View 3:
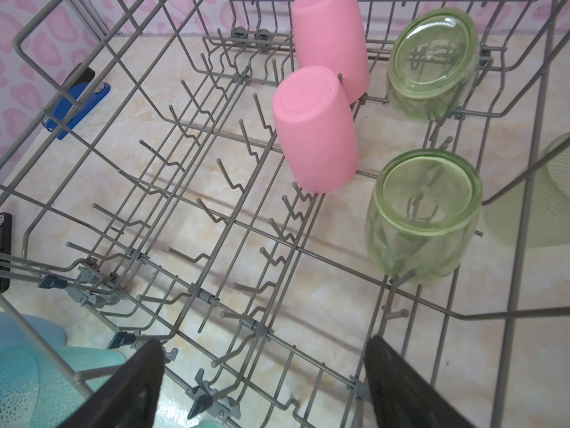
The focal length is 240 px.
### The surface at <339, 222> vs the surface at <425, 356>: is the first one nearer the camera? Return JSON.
{"answer": false}

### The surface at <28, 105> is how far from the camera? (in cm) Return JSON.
{"answer_cm": 51.5}

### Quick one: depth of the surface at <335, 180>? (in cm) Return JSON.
{"answer_cm": 26.2}

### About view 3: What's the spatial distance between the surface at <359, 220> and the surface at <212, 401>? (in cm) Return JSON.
{"answer_cm": 23.5}

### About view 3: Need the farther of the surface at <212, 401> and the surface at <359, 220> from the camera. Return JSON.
{"answer": "surface at <359, 220>"}

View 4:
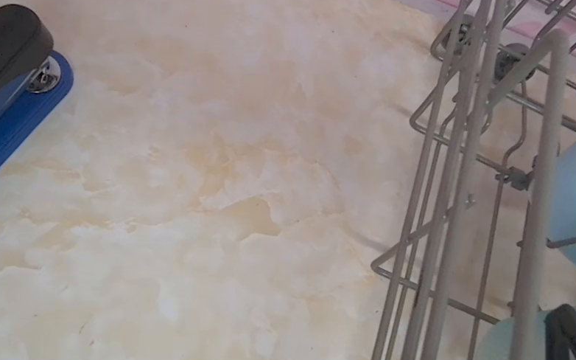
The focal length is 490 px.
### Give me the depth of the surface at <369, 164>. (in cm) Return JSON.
{"answer_cm": 38.2}

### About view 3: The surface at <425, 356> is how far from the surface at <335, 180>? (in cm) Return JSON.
{"answer_cm": 18.5}

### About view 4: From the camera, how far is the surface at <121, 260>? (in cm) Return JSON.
{"answer_cm": 32.0}

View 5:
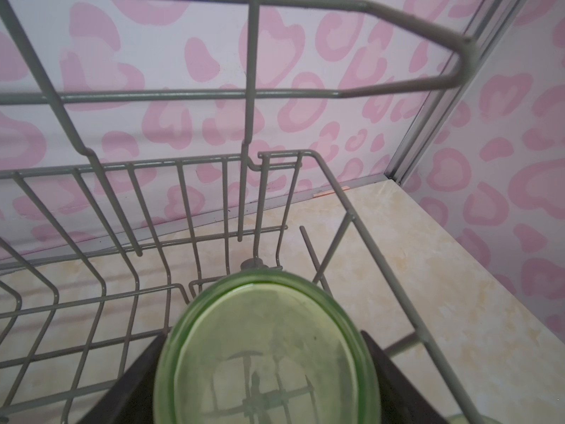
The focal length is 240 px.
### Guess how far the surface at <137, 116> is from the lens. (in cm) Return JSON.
{"answer_cm": 22.8}

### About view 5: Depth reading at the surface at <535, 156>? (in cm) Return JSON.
{"answer_cm": 34.8}

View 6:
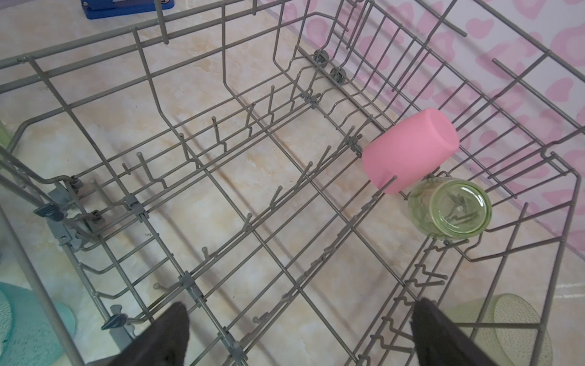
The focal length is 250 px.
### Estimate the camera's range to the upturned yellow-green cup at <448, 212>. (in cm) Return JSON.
{"answer_cm": 29.8}

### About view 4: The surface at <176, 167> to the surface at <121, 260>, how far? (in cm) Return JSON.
{"answer_cm": 6.9}

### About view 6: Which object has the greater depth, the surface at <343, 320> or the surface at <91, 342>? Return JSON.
{"answer": "surface at <343, 320>"}

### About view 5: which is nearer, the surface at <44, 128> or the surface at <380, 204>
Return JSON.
{"answer": "surface at <44, 128>"}

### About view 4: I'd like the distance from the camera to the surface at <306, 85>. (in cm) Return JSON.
{"answer_cm": 39.5}

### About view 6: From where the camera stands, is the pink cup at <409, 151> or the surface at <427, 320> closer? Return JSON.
{"answer": "surface at <427, 320>"}

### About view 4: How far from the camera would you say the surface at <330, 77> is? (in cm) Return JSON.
{"answer_cm": 40.3}

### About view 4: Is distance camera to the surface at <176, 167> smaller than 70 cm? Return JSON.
{"answer": true}

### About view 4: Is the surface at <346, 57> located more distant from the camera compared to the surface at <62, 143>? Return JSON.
{"answer": true}

